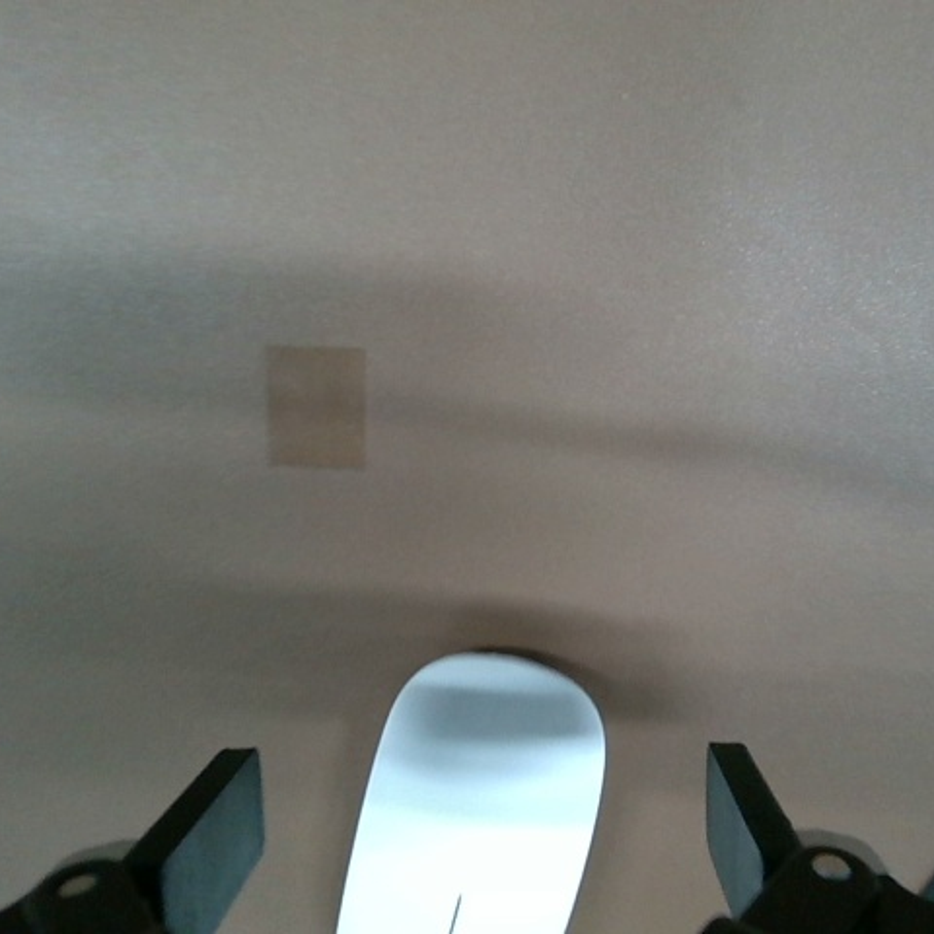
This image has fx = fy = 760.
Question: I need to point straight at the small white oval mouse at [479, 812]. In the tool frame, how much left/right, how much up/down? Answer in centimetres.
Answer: Move the gripper 0.4 cm left and 2.6 cm down.

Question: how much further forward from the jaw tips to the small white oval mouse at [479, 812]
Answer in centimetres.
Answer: Around 2.6 cm forward.

